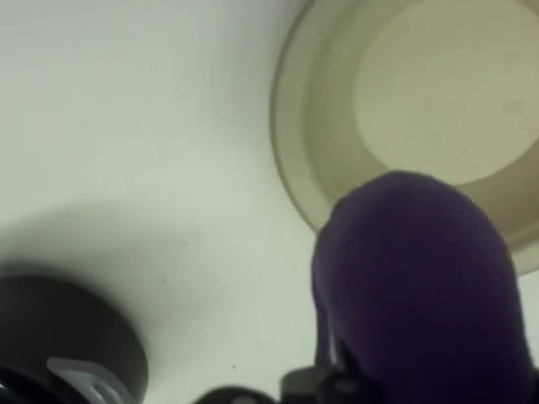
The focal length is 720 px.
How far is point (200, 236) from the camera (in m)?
0.36
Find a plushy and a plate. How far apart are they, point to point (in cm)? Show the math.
Plushy: at (416, 273), depth ≈ 14.3 cm
Plate: at (455, 87), depth ≈ 31.4 cm
Gap in the image plane ≈ 9.5 cm
Depth gap = 31.4 - 14.3 = 17.1 cm
Total distance = sqrt(gap in the image plane^2 + depth gap^2) = sqrt(9.5^2 + 17.1^2) = 19.6 cm
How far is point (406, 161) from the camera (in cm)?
33.2
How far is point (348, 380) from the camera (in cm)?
13.0
